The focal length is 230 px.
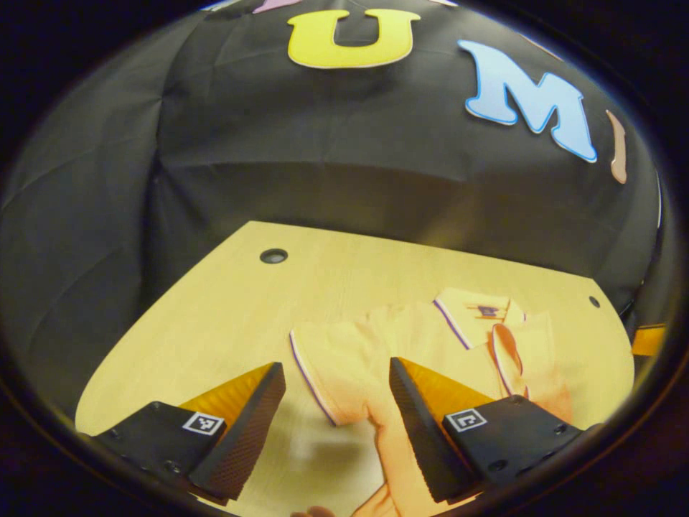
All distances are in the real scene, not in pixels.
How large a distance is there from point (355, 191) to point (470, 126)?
0.325 m

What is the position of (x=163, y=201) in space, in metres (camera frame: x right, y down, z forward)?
(-0.620, -0.228, 0.578)

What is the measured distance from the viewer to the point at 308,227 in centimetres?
53.4

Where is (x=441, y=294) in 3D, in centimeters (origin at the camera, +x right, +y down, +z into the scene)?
(15.9, 6.7, 34.5)

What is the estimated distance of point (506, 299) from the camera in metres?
0.333

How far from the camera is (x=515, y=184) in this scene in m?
0.400

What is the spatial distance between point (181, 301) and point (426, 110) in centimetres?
62.3

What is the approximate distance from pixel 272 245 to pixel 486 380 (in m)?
0.461

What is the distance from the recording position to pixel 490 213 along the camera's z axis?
452 millimetres

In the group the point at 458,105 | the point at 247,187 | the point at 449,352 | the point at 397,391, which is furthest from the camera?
the point at 247,187

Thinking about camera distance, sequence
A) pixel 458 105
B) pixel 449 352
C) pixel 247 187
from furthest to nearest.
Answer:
pixel 247 187 > pixel 458 105 > pixel 449 352

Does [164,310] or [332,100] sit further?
[332,100]

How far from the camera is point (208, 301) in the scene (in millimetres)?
296

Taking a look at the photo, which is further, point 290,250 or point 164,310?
point 290,250

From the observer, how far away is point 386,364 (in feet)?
0.779

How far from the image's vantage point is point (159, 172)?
1.753 feet

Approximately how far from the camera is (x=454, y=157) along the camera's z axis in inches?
15.96

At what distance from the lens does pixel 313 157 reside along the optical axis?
455 millimetres

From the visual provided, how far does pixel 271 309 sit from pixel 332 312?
0.285 feet

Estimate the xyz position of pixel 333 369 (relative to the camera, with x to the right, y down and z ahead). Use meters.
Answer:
(-0.011, 0.141, 0.227)

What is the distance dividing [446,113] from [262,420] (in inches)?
23.27

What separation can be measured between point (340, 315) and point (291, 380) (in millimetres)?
125

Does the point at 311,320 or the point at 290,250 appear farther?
the point at 290,250
